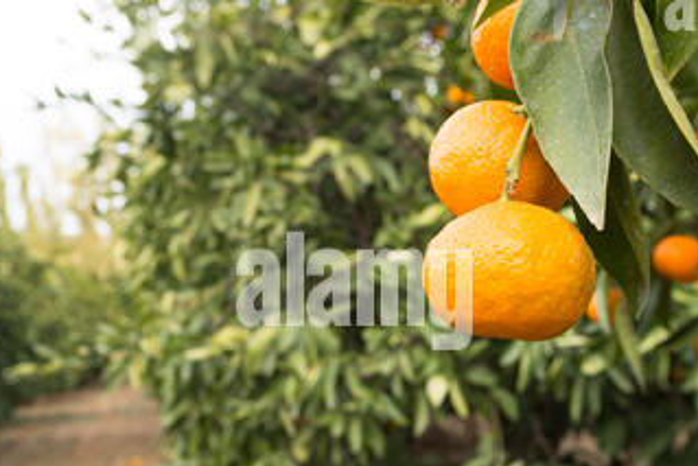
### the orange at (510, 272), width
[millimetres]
65 mm

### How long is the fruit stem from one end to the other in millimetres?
31 mm

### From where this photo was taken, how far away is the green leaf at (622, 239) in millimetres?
372 mm

